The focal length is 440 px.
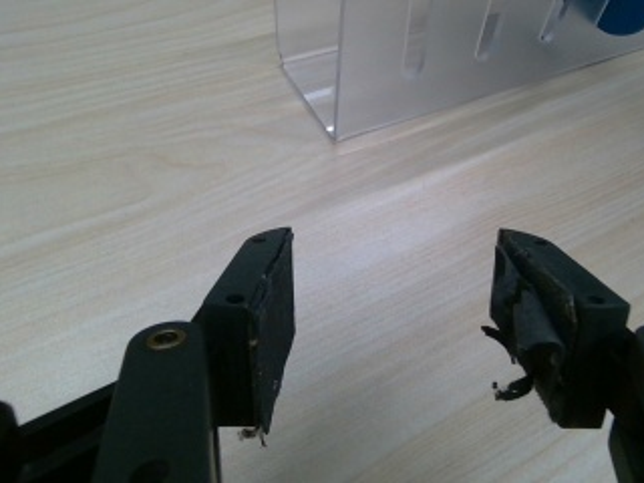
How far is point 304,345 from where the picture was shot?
15.5 cm

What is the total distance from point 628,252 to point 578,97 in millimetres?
102

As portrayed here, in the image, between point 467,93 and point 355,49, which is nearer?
point 355,49

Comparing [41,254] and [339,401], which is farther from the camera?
[41,254]

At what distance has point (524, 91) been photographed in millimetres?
236

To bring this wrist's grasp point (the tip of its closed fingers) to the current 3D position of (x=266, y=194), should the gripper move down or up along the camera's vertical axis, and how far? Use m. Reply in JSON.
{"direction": "up", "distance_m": 0.028}

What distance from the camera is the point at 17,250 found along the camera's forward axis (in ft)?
0.573

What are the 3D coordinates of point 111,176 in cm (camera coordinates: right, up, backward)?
(-9.0, 2.8, -19.6)

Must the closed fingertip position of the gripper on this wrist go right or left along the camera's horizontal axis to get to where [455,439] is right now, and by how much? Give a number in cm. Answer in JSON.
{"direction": "right", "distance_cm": 2.3}

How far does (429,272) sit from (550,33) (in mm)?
143

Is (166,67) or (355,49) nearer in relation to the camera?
(355,49)

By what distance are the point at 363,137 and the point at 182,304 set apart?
0.372 ft

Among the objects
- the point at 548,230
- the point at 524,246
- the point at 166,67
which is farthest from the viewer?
the point at 166,67

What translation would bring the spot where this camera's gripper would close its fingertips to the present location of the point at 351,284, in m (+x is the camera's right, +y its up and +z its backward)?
(-0.008, -0.009, -0.056)

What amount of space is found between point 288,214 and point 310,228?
12 mm

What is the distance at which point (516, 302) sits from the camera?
0.090 meters

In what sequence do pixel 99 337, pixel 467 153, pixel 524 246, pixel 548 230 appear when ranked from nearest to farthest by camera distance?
pixel 524 246 < pixel 99 337 < pixel 548 230 < pixel 467 153

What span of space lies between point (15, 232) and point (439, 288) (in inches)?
6.55

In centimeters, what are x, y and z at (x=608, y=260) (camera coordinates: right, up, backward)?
(12.2, -0.8, -17.6)

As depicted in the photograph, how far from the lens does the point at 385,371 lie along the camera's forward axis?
0.492 ft

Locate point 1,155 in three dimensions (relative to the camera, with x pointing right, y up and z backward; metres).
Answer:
(-0.139, 0.037, -0.201)

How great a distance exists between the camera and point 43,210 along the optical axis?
0.185 m

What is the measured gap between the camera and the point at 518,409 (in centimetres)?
14.0

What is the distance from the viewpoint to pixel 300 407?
5.64 inches

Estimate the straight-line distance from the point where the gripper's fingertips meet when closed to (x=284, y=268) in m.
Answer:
0.032

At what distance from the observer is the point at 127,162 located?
20.0cm

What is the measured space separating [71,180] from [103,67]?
77mm
